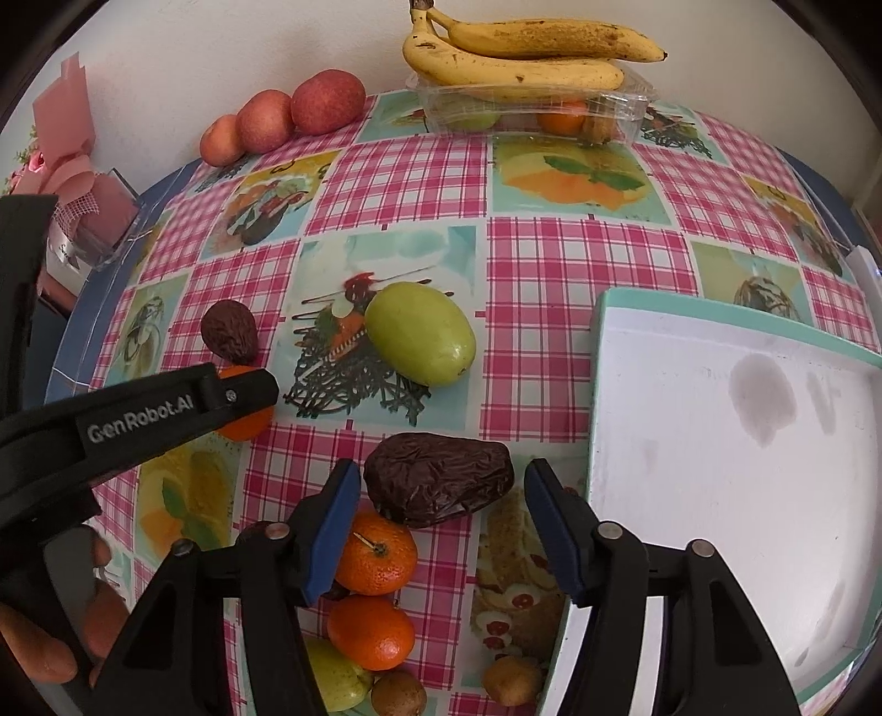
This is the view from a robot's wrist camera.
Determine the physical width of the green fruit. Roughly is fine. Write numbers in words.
five centimetres
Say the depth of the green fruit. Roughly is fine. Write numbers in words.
thirteen centimetres
